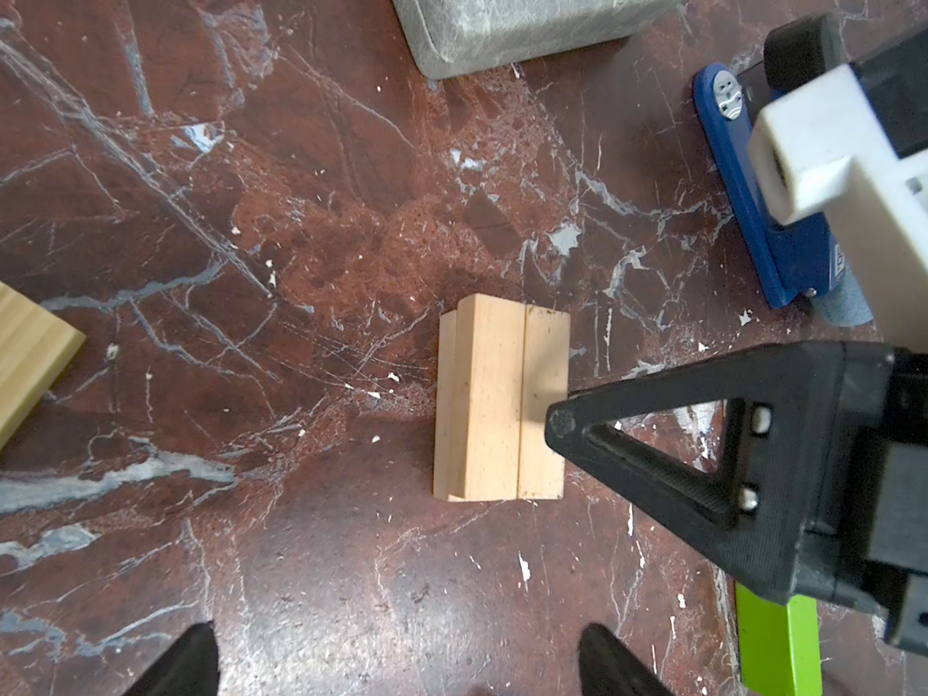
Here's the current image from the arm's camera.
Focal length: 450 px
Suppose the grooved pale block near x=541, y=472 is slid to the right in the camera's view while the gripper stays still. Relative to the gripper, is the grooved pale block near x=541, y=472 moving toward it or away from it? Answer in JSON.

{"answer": "away from it"}

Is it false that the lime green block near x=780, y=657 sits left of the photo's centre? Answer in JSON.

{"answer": "yes"}

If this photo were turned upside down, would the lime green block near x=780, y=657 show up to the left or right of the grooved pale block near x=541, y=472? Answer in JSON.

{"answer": "left"}

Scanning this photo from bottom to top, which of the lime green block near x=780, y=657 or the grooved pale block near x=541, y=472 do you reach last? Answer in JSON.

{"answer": "the grooved pale block"}

